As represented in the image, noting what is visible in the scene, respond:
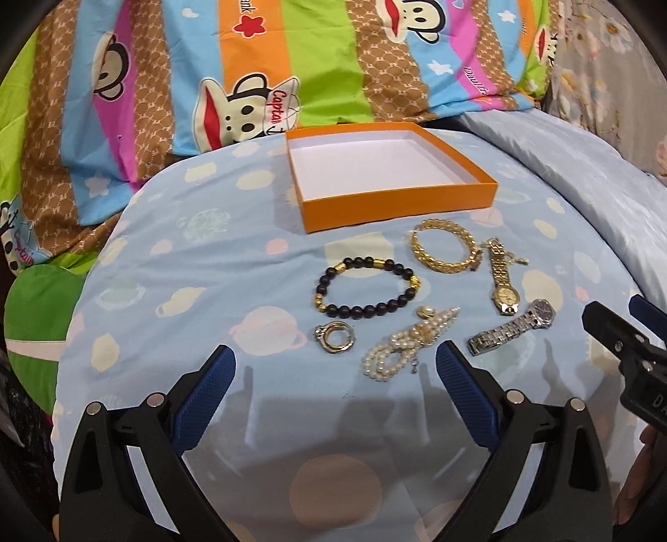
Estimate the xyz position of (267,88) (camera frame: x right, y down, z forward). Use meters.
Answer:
(-0.125, -0.343, 0.382)

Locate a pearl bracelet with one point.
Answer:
(407, 344)

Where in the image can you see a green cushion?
(38, 309)

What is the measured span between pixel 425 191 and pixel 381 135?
0.205 meters

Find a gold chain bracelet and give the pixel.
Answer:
(444, 246)

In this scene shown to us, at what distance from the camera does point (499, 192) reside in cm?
26.4

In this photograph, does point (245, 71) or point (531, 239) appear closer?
point (531, 239)

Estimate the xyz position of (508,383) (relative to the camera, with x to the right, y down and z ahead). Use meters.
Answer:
(0.110, 0.071, 0.122)

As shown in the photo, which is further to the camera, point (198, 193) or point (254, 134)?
point (254, 134)

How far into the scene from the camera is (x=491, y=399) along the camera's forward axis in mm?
65

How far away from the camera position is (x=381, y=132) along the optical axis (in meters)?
0.358

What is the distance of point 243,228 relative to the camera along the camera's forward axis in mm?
227

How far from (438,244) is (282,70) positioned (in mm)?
439

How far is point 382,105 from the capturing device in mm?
435

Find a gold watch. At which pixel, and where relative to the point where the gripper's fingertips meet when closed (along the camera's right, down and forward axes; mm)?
(502, 284), offset (132, -25, 38)

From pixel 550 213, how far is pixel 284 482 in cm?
38.3

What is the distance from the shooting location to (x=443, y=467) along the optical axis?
0.097 m

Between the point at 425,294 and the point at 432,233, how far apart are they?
0.218ft

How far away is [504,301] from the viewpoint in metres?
0.157

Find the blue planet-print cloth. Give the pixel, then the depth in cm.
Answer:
(217, 267), 19.7 cm

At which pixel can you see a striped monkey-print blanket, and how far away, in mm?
(234, 71), 341 mm

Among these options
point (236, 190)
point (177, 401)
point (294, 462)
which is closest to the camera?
point (177, 401)

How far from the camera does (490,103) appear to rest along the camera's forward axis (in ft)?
1.463
